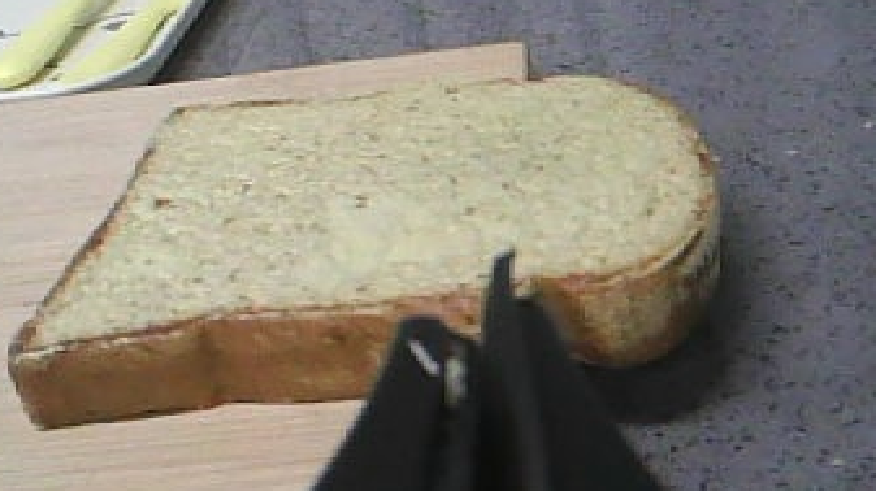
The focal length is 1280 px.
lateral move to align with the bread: 1.7 inches left.
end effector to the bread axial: 5.9 inches.
